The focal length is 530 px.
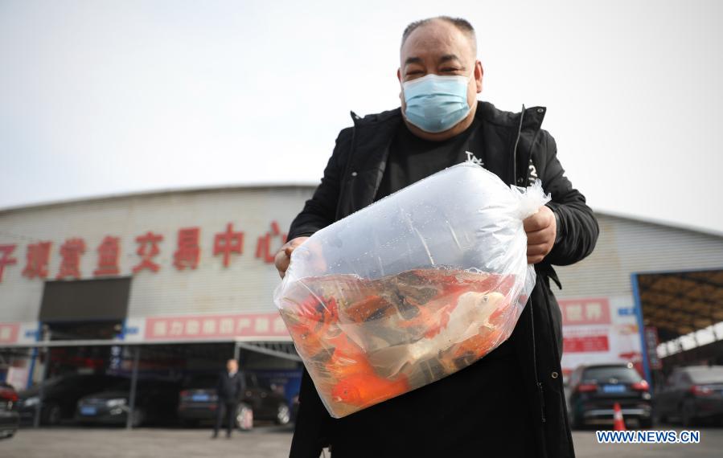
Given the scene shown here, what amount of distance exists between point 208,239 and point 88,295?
469 cm

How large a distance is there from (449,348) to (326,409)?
371 millimetres

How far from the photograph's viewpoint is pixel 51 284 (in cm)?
1930

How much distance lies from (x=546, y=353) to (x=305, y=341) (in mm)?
575

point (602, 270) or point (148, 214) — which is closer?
point (602, 270)

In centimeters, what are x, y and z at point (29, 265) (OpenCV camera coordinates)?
(-1227, 135, 1967)

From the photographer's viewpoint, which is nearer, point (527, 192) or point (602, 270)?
point (527, 192)

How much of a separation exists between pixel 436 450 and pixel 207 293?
17760 millimetres

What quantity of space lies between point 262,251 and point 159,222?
420cm

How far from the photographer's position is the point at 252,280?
17.9 m

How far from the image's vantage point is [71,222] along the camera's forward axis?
20062 millimetres

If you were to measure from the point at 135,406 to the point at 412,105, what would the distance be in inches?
600

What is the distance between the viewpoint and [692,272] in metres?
16.6

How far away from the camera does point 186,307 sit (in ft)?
59.3

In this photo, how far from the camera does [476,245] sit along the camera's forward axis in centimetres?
114

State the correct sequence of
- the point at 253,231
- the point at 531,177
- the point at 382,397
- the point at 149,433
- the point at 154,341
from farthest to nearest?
1. the point at 253,231
2. the point at 154,341
3. the point at 149,433
4. the point at 531,177
5. the point at 382,397

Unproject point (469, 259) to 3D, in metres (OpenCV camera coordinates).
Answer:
(0.23, 0.07, 1.14)

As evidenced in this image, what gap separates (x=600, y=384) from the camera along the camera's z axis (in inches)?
408

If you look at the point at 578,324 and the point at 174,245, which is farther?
the point at 174,245

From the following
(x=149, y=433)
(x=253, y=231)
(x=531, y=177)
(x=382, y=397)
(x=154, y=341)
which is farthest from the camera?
(x=253, y=231)

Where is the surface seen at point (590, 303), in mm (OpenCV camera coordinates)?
(6841, 2220, 15898)

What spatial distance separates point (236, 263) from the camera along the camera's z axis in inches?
715

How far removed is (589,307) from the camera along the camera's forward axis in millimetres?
15844
